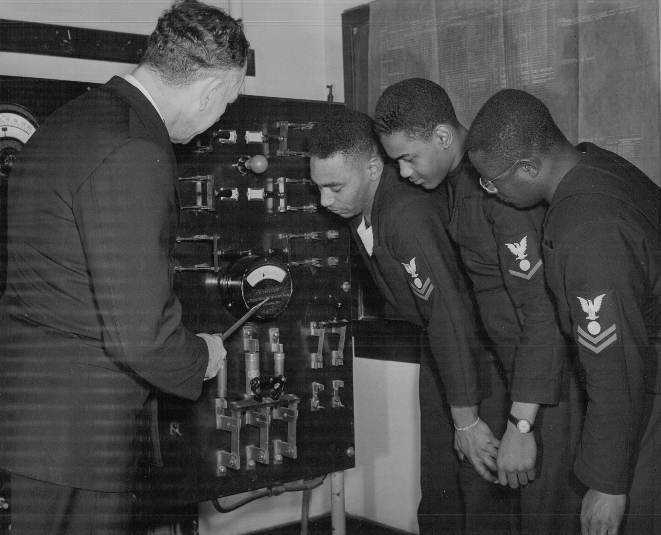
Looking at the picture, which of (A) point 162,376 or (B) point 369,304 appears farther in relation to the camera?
(B) point 369,304

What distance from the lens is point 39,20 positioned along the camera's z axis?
8.07 feet

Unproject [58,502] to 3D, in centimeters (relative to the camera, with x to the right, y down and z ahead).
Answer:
(-61, 53, 145)

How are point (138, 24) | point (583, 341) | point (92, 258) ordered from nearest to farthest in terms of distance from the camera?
point (92, 258) < point (583, 341) < point (138, 24)

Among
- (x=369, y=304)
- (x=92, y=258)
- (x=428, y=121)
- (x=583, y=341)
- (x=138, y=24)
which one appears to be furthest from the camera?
(x=369, y=304)

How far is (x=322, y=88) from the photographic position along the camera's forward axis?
338cm

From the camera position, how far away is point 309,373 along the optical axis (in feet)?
7.69

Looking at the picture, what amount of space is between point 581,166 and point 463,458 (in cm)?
107

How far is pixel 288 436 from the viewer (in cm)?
225

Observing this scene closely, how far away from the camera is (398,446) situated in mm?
3199

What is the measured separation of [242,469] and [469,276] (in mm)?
1000

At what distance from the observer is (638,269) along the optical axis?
61.1 inches

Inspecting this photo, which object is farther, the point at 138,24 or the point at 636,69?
the point at 138,24

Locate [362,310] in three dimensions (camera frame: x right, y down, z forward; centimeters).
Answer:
(16, 21, 322)

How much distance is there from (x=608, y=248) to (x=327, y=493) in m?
2.44

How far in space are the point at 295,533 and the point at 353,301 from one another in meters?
1.22

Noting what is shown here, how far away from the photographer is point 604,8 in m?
2.21

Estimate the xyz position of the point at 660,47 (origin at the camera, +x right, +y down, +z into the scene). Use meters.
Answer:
(1.06, -0.71, 2.08)

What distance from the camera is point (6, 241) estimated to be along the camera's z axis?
6.10 feet

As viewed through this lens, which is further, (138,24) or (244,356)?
(138,24)

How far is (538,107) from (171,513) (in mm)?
2093

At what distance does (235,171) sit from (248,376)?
69 cm

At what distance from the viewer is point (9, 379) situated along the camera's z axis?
1487mm
